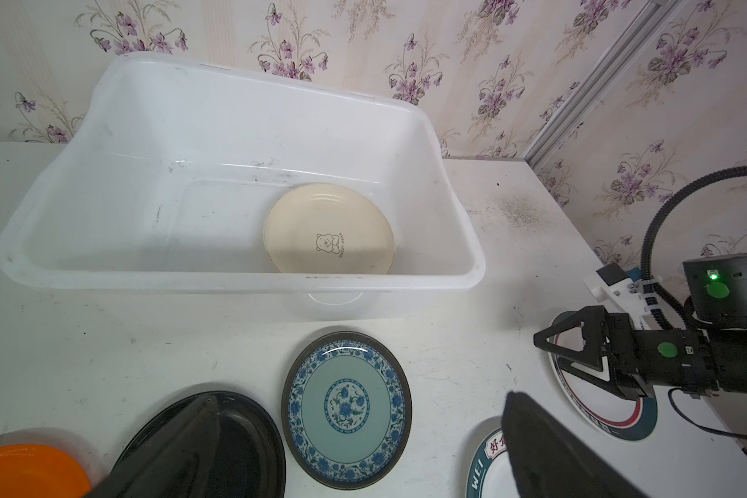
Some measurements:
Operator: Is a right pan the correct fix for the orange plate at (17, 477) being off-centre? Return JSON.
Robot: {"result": "no"}
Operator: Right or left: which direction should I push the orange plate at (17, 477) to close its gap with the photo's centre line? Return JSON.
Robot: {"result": "right"}
